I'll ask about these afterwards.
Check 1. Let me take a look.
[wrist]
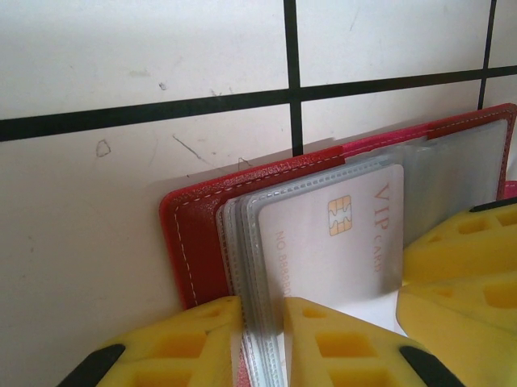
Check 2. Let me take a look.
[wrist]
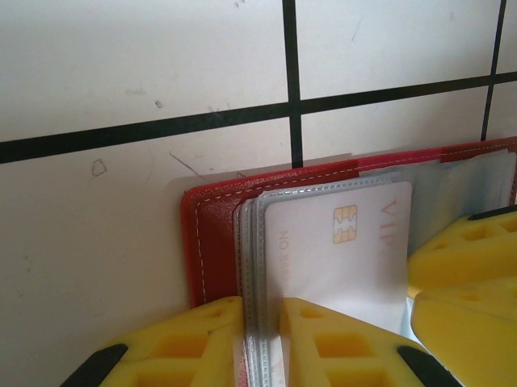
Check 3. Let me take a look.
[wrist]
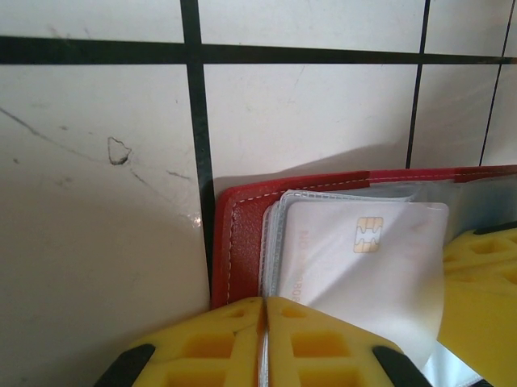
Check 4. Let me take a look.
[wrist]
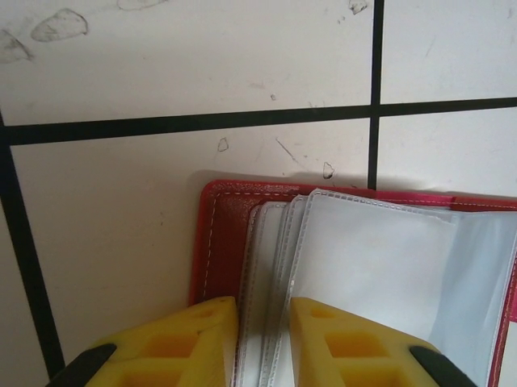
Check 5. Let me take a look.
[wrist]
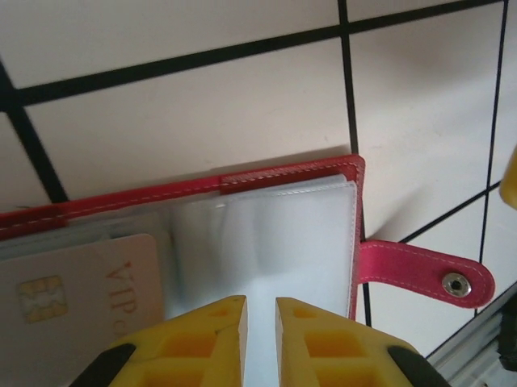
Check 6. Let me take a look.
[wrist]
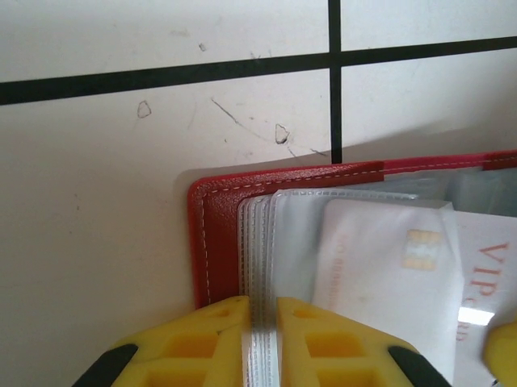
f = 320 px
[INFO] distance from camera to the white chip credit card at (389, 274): 8.9cm
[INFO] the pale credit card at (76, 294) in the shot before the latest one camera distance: 8.0cm
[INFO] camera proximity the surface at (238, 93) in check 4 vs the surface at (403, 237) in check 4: the surface at (238, 93) in check 4
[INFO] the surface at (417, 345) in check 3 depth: 12.5cm
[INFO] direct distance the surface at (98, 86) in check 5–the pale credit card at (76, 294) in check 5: 5.3cm
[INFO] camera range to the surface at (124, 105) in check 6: 6.8cm
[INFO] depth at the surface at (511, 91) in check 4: 12.9cm
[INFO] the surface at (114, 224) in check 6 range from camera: 7.4cm
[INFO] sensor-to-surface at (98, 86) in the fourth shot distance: 6.9cm
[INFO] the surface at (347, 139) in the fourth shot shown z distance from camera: 10.0cm
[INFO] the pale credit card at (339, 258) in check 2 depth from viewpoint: 10.0cm
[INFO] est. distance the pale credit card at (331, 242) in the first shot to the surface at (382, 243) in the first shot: 2.3cm
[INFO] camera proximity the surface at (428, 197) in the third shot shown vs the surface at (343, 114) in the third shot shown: the surface at (343, 114) in the third shot shown
